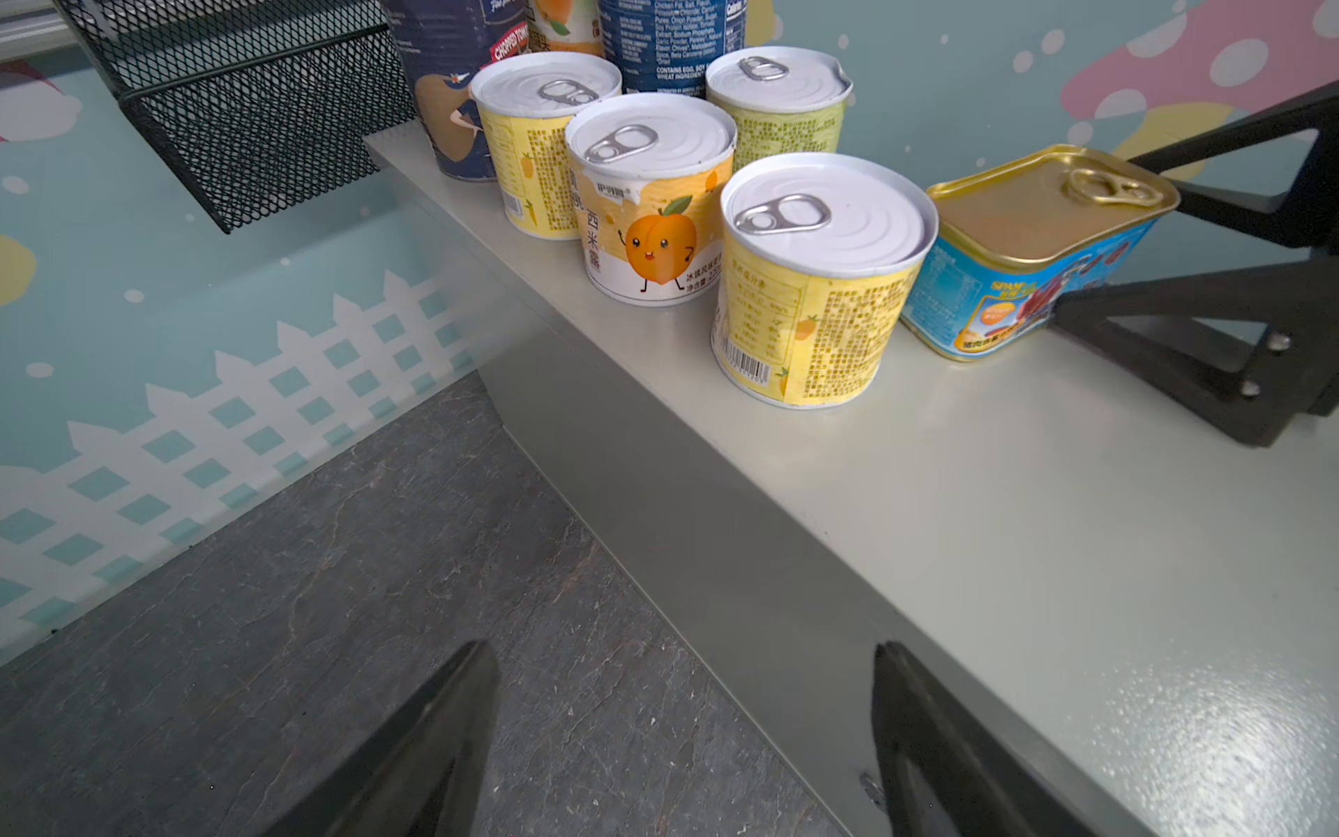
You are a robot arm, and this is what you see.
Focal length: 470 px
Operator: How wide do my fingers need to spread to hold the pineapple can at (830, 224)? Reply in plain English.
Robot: Just about 6.4cm.
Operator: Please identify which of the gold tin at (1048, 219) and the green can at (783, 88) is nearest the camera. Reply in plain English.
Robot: Going with the gold tin.
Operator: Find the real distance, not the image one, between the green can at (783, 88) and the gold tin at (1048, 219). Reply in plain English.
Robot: roughly 13.2cm
